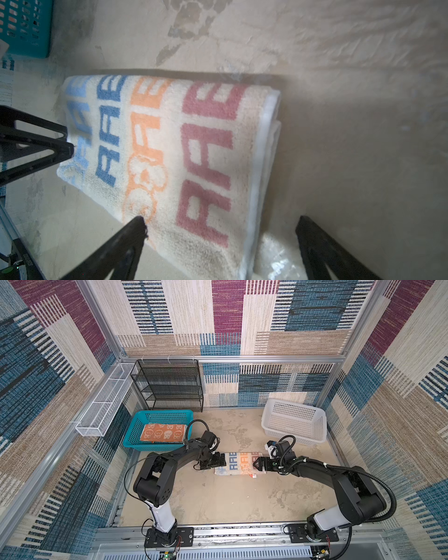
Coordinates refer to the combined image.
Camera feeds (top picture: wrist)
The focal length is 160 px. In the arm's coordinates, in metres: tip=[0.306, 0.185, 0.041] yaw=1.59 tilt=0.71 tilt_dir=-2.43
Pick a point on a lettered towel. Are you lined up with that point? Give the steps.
Lettered towel: at (181, 158)
Spot straight below the gripper: (229, 218)
Offset right in the picture ~ -0.038 m
Offset up in the picture ~ 0.038 m
Picture right, in the arm's axes = (cos(yaw), sin(yaw)) = (cos(1.59), sin(1.59)) = (-0.019, 1.000)
Picture up, in the arm's axes = (-sin(yaw), cos(yaw)) = (-1.000, -0.019)
Move = offset right * picture right + offset up * picture up = -0.038 * (-0.019, 1.000) + 0.038 * (-1.000, -0.019) = (-0.037, -0.039) m
New position = tip + move = (0.306, 0.185) + (-0.037, -0.039) = (0.269, 0.146) m
Length of the move = sqrt((-0.037)**2 + (-0.039)**2) = 0.054 m
Lined up (within 0.02 m)? 0.054 >= 0.02, so no
